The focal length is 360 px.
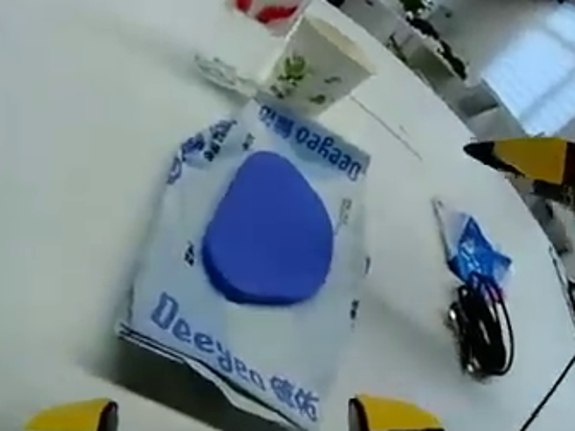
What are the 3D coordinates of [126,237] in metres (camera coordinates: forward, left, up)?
(0.154, 0.073, -0.010)

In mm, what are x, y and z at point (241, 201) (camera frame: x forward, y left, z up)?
(196, 25, 8)

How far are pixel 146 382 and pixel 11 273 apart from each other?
70 mm

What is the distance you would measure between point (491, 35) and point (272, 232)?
524.3cm

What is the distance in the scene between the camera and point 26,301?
110 mm

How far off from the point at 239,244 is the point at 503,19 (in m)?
5.423

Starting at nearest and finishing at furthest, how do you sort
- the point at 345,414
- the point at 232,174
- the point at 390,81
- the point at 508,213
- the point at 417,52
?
the point at 345,414 → the point at 232,174 → the point at 390,81 → the point at 508,213 → the point at 417,52

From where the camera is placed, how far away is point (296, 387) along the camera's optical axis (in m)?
0.153

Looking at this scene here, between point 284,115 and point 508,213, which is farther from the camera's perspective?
point 508,213

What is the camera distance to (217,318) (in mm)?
150

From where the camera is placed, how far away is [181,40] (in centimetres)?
28.8

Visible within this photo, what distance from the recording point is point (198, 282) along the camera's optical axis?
0.151m

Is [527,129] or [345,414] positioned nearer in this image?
[345,414]

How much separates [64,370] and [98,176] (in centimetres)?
9.7

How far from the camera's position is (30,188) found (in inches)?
5.31

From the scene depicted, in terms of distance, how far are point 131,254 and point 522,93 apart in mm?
4146

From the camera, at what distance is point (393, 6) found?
3.069m

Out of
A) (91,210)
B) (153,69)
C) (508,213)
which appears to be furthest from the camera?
(508,213)

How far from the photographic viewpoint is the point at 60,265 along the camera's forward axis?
0.127m

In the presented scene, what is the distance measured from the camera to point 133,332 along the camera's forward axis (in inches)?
4.24

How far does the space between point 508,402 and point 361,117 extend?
0.373m

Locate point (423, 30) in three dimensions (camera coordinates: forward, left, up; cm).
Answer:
(307.3, -138.6, 181.9)

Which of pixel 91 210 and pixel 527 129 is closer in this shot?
pixel 91 210
